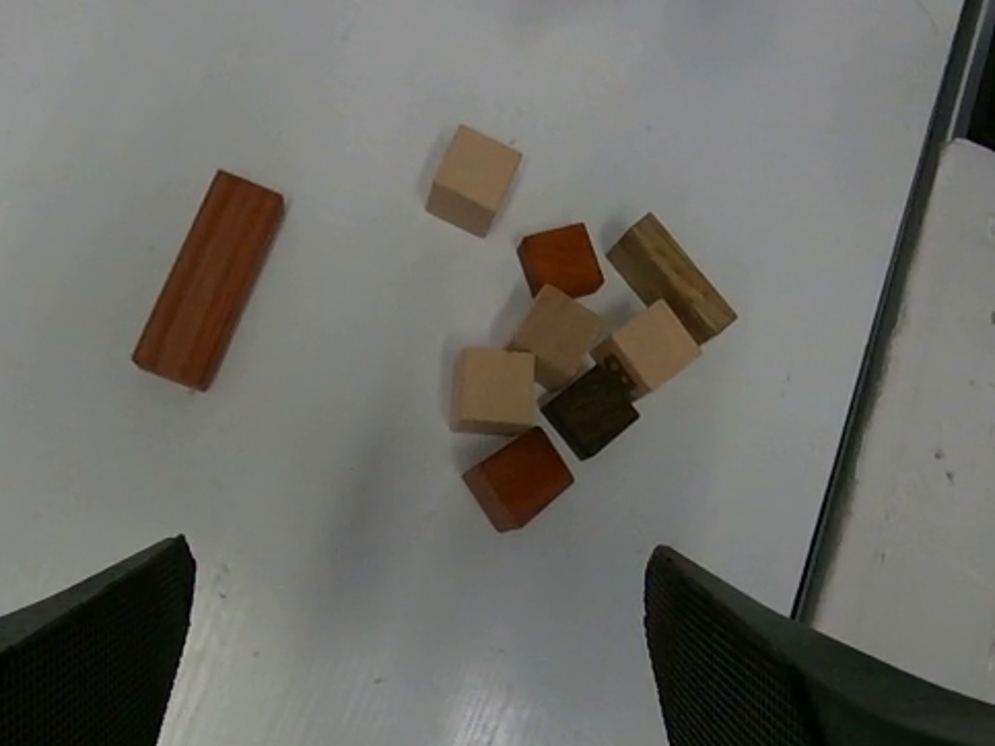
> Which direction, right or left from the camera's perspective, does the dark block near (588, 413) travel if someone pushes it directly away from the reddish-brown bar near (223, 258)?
Right.
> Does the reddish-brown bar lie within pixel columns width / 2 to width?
No.
